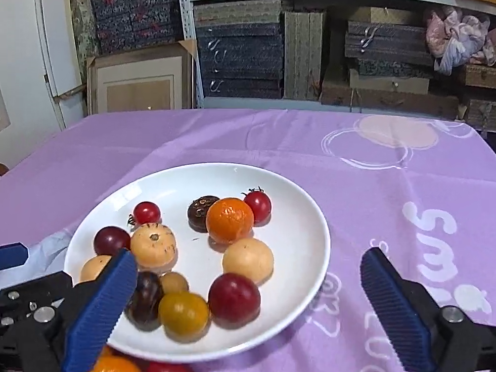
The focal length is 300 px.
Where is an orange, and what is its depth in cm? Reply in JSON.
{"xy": [229, 219], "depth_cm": 27.6}
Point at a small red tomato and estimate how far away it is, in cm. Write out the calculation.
Pixel: (256, 204)
Edge pixels: (253, 190), (266, 222)
Apparent size = sqrt((266 - 253)^2 + (222 - 190)^2) = 35 px
Physical size: about 3.8 cm
Depth = focal length * physical size / apparent size = 300 * 3.8 / 35 = 32.6 cm
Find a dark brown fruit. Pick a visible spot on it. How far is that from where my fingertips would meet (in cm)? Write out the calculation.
Where the fingertips would meet: at (249, 254), depth: about 12.9 cm
Dark brown fruit: at (202, 213), depth: about 31.3 cm
Ahead = object depth - fingertip depth = 31.3 - 12.9 = 18.4 cm
Right of the fingertips: about -4.8 cm
Down from the fingertips: about 0.8 cm
Straight-line distance = sqrt(ahead^2 + right^2 + down^2) = sqrt(18.4^2 + (-4.8)^2 + 0.8^2) = 19.0 cm
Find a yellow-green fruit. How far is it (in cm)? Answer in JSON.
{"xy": [183, 315], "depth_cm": 19.9}
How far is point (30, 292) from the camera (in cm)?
13.3
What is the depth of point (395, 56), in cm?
107.7
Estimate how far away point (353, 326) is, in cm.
21.3
